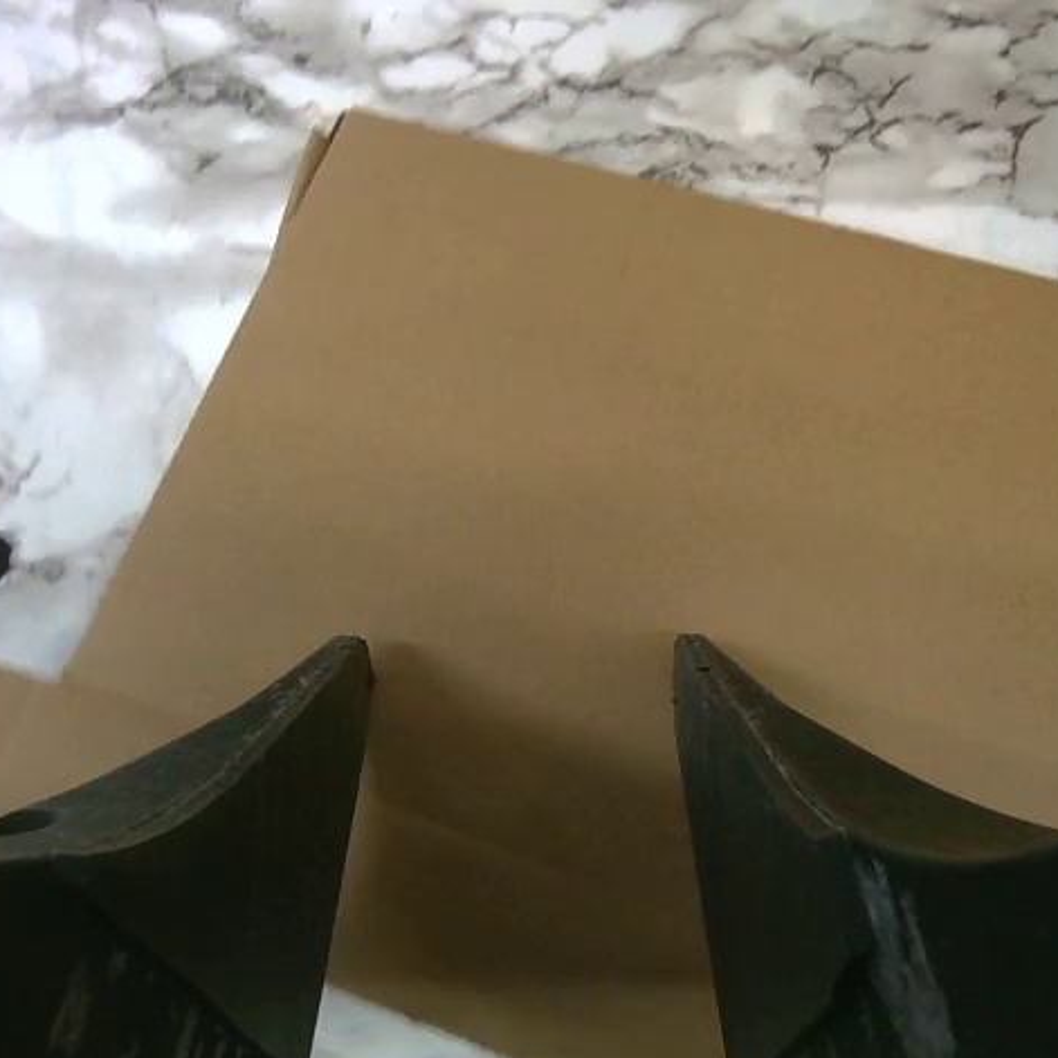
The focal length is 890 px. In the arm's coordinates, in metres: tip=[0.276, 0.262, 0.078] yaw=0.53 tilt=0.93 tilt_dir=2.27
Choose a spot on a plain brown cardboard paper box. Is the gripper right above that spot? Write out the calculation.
Plain brown cardboard paper box: at (540, 416)
Spot straight below the gripper: (532, 655)
Gap right in the picture ≈ -0.001 m
Gap up in the picture ≈ 0.044 m
Picture right, in the arm's axes = (cos(yaw), sin(yaw)) = (cos(0.53), sin(0.53)) = (0.863, 0.506)
Picture up, in the arm's axes = (-sin(yaw), cos(yaw)) = (-0.506, 0.863)
Move = gap right × picture right + gap up × picture up = -0.001 × (0.863, 0.506) + 0.044 × (-0.506, 0.863) = (-0.023, 0.037) m
Goal = tip + move = (0.276, 0.262) + (-0.023, 0.037) = (0.253, 0.299) m
Distance to move = √((-0.023)² + 0.037²) = 0.044 m
Lined up (within 0.02 m)? 0.044 ≥ 0.02, so no
